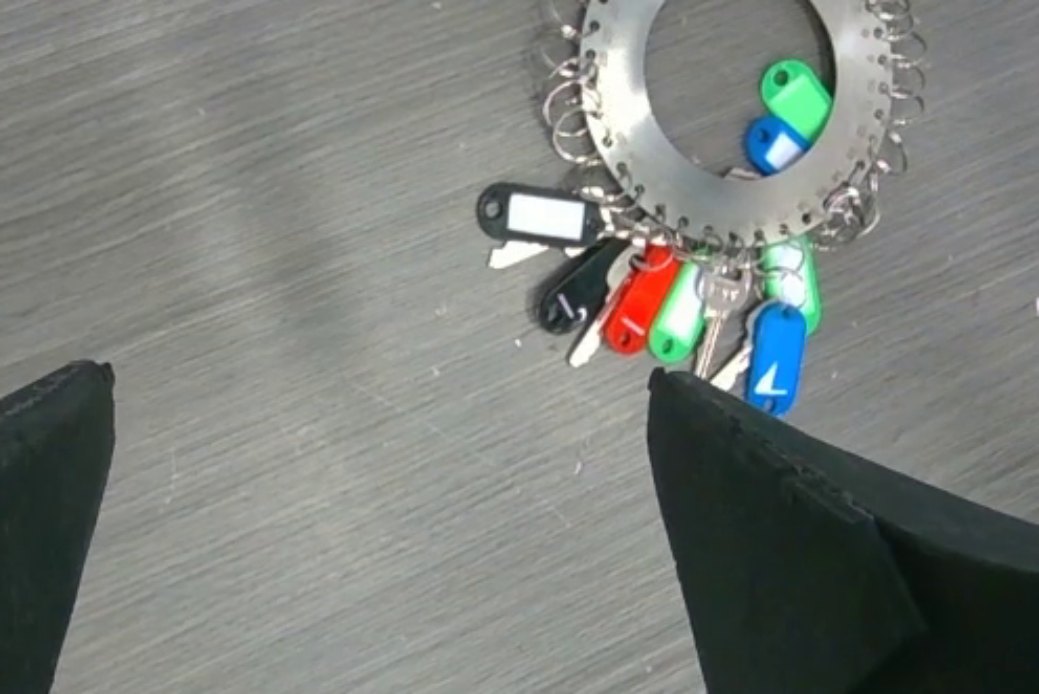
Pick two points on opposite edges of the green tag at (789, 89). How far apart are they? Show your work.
Physical size ≈ 3.3 cm
Opposite edges: (767, 70), (826, 120)
Size in the image = sqrt((826 - 767)^2 + (120 - 70)^2) = 77 px
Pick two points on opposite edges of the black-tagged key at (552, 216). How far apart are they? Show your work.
Physical size ≈ 5.1 cm
Opposite edges: (477, 208), (604, 223)
Size in the image = sqrt((604 - 477)^2 + (223 - 208)^2) = 128 px
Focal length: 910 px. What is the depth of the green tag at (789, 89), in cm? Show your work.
Depth = focal length * physical size / size in the image = 910 * 3.3 / 77 = 39.0 cm
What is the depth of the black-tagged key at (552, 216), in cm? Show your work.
Depth = focal length * physical size / size in the image = 910 * 5.1 / 128 = 36.3 cm
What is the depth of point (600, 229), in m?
0.351
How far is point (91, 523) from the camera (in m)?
0.139
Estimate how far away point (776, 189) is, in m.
0.369
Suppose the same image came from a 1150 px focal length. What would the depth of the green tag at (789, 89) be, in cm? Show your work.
Depth = focal length * physical size / size in the image = 1150 * 3.3 / 77 = 49.3 cm
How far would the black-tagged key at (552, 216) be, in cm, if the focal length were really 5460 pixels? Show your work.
Depth = focal length * physical size / size in the image = 5460 * 5.1 / 128 = 217.5 cm
